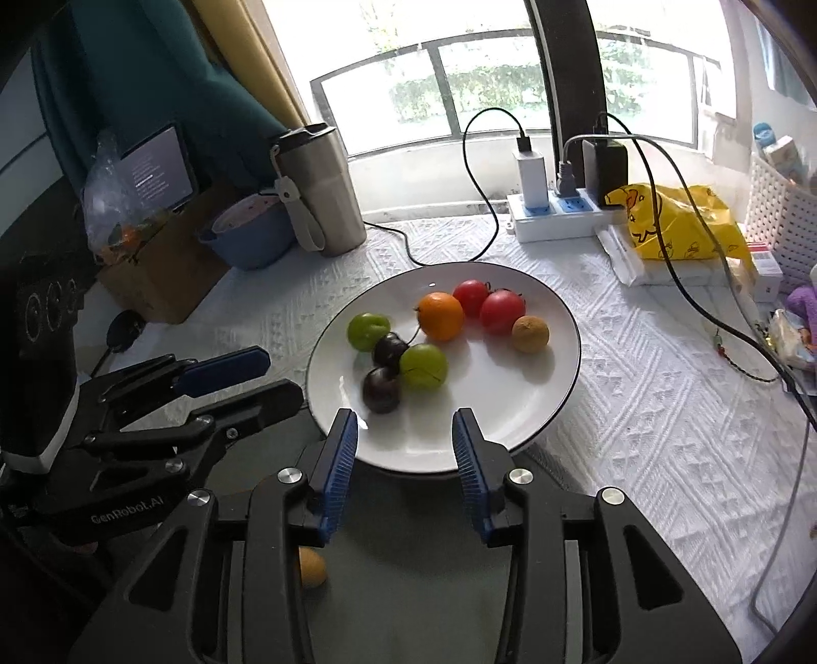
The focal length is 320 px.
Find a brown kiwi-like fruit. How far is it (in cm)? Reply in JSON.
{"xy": [530, 333], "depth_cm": 18.4}
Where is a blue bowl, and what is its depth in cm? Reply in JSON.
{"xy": [250, 235], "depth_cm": 36.4}
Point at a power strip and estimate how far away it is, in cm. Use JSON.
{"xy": [557, 217], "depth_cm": 26.9}
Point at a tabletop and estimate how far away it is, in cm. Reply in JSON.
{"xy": [664, 409], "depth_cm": 14.0}
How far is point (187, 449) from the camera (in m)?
0.091
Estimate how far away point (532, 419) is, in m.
0.148
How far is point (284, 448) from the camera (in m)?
0.204
